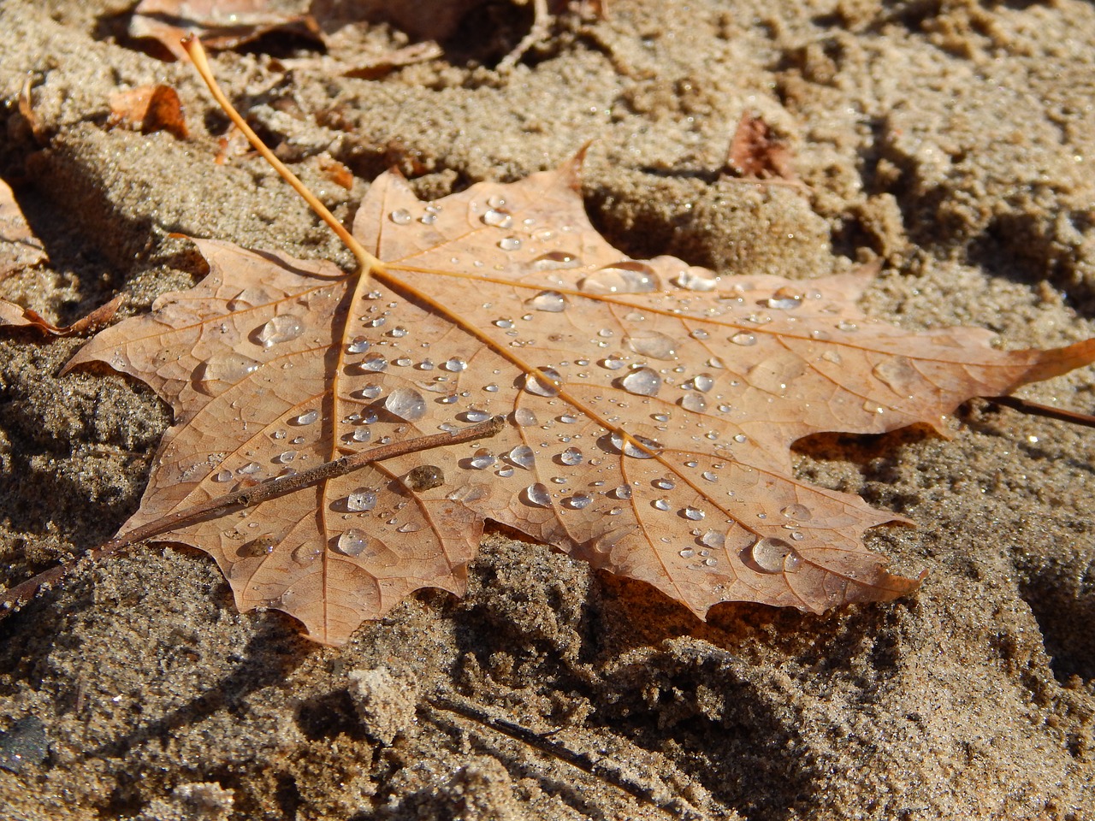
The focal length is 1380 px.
depth at the large water droplet near (622, 280) ... 152 mm.
real distance the small brown leaf piece near (149, 109) to the large water droplet near (622, 280) ... 66 mm.
